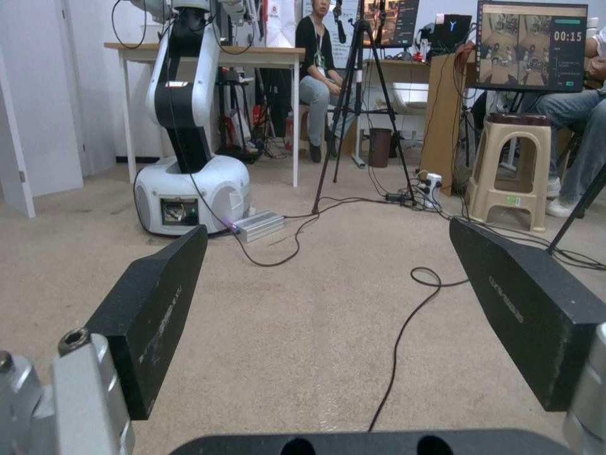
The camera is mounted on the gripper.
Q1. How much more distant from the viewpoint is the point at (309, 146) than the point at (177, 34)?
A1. It's 139 centimeters farther away.

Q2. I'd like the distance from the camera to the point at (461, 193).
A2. The camera is 204 centimeters from the point at (461, 193).

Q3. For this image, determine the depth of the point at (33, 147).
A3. About 172 centimeters from the camera.

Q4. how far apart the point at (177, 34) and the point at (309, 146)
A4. Looks like 151 centimeters.

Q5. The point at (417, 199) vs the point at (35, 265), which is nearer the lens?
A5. It's the point at (35, 265).

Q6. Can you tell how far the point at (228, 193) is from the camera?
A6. 138 centimeters or so.

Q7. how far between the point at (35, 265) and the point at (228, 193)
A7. About 75 centimeters.

